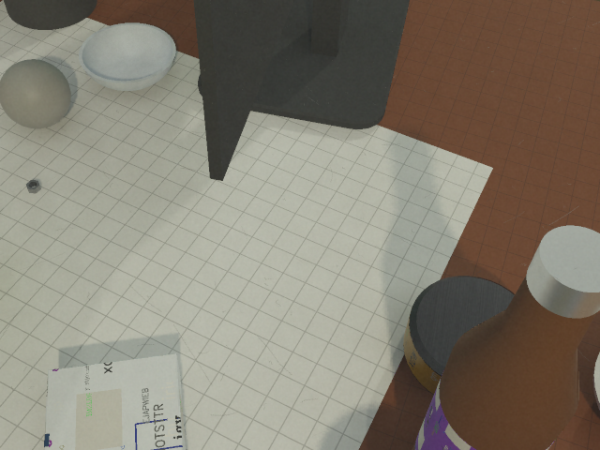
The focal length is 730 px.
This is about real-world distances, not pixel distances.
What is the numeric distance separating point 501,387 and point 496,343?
0.02m

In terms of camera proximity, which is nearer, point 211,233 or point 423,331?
point 423,331

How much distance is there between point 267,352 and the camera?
0.49 meters

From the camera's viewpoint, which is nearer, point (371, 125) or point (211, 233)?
point (211, 233)

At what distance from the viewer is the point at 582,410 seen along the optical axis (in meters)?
0.47

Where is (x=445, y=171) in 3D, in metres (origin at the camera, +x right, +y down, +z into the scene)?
(0.121, -0.045, 0.604)

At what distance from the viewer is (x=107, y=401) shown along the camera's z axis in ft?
1.43

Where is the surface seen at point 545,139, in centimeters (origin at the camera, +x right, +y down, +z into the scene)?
(21.4, -7.5, 63.4)

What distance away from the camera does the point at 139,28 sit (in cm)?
67.3

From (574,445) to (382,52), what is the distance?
1.270 feet

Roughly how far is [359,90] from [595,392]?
0.33 m

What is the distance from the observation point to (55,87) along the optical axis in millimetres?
587

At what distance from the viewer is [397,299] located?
1.715ft

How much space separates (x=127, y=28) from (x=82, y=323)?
0.30 meters

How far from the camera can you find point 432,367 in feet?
1.49

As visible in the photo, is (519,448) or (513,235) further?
(513,235)

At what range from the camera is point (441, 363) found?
1.485 feet
